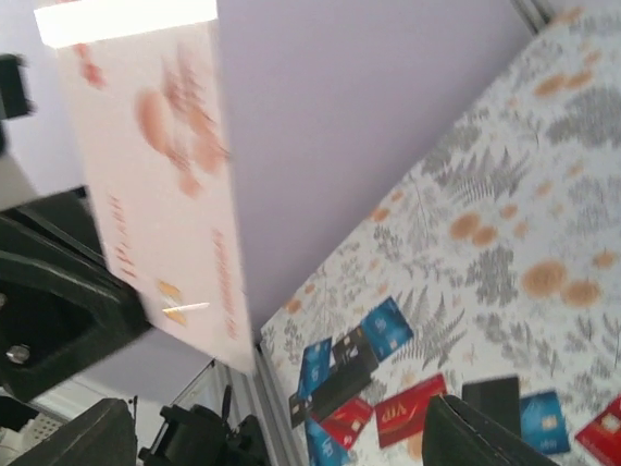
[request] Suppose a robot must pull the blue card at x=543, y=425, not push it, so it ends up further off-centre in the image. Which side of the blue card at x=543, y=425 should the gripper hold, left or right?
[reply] Right.
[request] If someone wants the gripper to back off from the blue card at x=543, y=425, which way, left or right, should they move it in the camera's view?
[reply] Left.
